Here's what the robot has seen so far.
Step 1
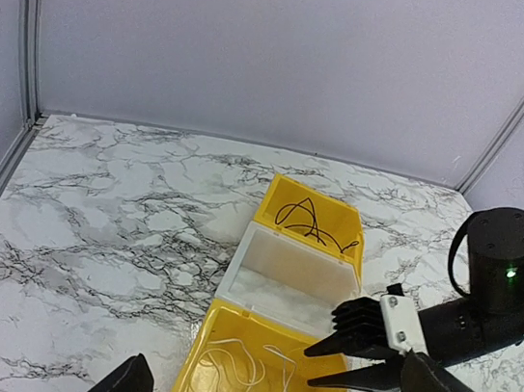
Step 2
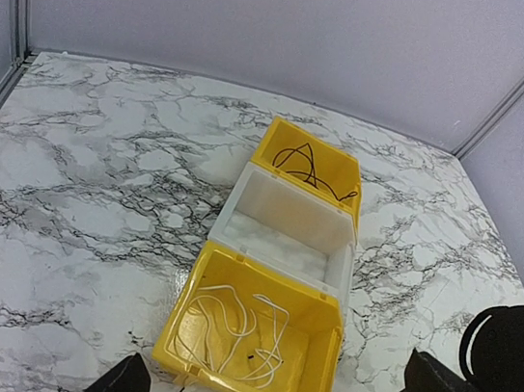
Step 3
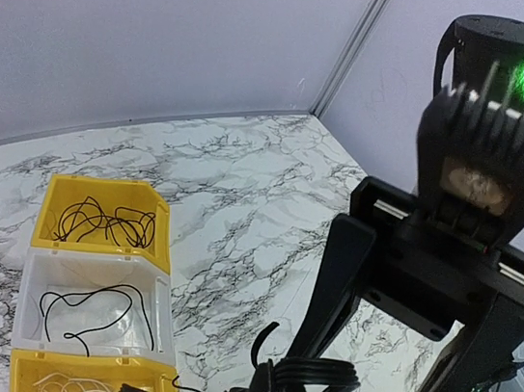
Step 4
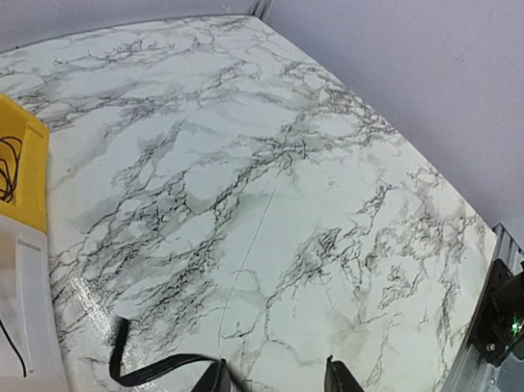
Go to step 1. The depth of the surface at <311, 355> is 27.2 centimeters.
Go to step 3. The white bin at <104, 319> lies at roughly 36.0 centimeters from the camera.
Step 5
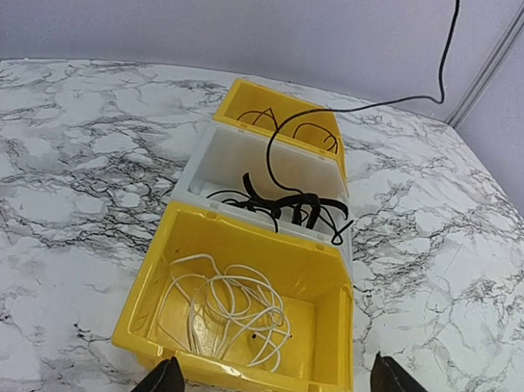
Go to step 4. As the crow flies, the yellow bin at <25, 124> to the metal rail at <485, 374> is 58.0 centimeters.
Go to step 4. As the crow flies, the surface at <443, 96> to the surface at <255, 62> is 34.6 centimeters.
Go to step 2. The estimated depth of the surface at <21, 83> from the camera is 41.7 centimeters.
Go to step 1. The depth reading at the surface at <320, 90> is 64.9 centimeters.
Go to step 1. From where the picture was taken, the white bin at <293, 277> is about 42.4 centimeters away.
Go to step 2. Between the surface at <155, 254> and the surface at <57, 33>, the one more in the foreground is the surface at <155, 254>.
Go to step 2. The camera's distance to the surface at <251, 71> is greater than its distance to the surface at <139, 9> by 14.1 centimeters.
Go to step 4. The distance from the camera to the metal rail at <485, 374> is 29.7 centimeters.
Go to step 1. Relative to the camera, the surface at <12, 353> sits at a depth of 24.9 centimeters.
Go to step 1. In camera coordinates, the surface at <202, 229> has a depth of 46.7 centimeters.
